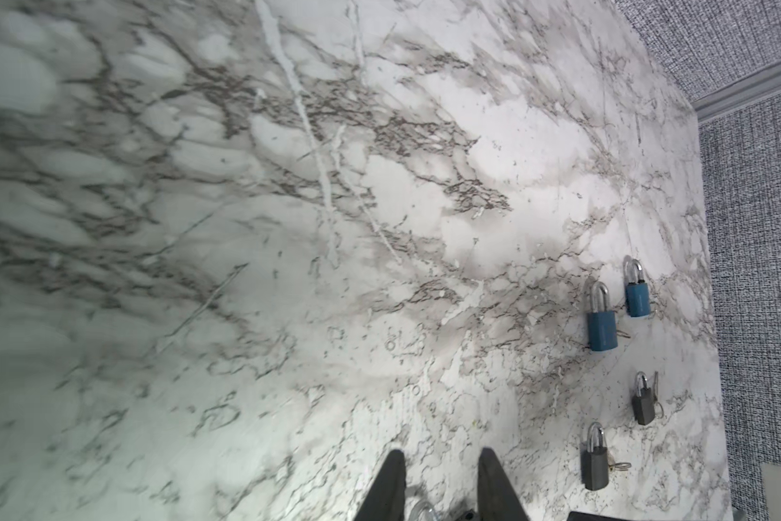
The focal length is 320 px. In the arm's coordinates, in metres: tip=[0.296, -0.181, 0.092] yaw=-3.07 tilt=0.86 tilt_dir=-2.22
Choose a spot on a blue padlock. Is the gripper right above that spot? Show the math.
Blue padlock: pixel (600, 318)
Going straight down, the gripper lands at: (328, 412)
Gap right in the image ~ 0.251 m
Gap up in the image ~ 0.049 m
Image right, in the arm's axes = (cos(yaw), sin(yaw)) = (cos(-3.07), sin(-3.07)) = (-0.997, -0.072)
Image up, in the arm's axes = (-sin(yaw), cos(yaw)) = (0.072, -0.997)
Move = gap right * image right + gap up * image up = 0.251 * (-0.997, -0.072) + 0.049 * (0.072, -0.997) = (-0.247, -0.067) m
Goal = tip + move = (0.296, -0.181) + (-0.247, -0.067) = (0.049, -0.248) m
Length of the move = sqrt((-0.247)**2 + (-0.067)**2) = 0.256 m
Lined up (within 0.02 m)? 0.256 >= 0.02, so no
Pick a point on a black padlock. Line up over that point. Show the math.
Black padlock: pixel (642, 401)
Going straight down, the gripper lands at: (328, 412)
Gap right in the image ~ 0.340 m
Gap up in the image ~ -0.032 m (measured parallel to the ground, though from here the point appears above the landing spot)
Image right, in the arm's axes = (cos(yaw), sin(yaw)) = (cos(-3.07), sin(-3.07)) = (-0.997, -0.072)
Image up, in the arm's axes = (-sin(yaw), cos(yaw)) = (0.072, -0.997)
Move = gap right * image right + gap up * image up = 0.340 * (-0.997, -0.072) + (-0.032) * (0.072, -0.997) = (-0.341, 0.007) m
Goal = tip + move = (0.296, -0.181) + (-0.341, 0.007) = (-0.045, -0.174) m
Length of the move = sqrt((-0.341)**2 + 0.007**2) = 0.341 m
Lined up already (within 0.02 m)? 0.341 >= 0.02, so no
